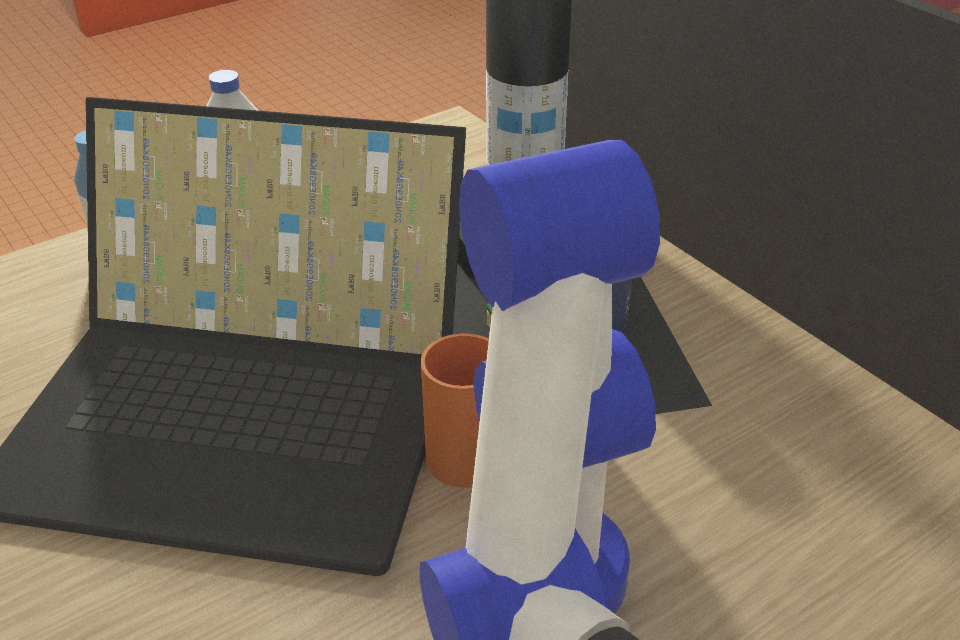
A straight line from the spot at (x=484, y=389) to the laptop at pixel (x=248, y=335) would be forty-three centimetres long.
The spot at (x=917, y=306) appears at a camera distance of one hundred thirteen centimetres.
distance from the spot at (x=44, y=443) to the spot at (x=93, y=255) is roughly twenty centimetres
The laptop at pixel (x=248, y=335) is at a depth of one hundred centimetres.
